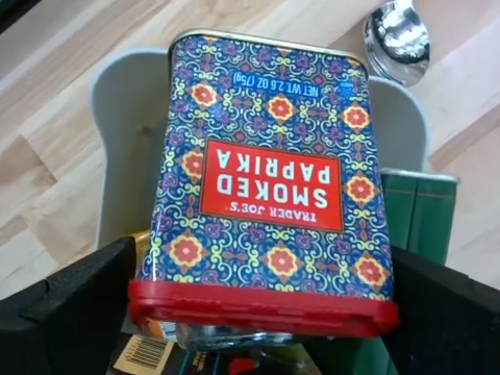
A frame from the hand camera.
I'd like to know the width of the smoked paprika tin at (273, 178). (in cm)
5.8 cm
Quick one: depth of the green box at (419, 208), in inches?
4.3 in
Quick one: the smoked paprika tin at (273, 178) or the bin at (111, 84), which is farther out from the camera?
The bin
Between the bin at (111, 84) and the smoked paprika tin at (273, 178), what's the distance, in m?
0.091 m
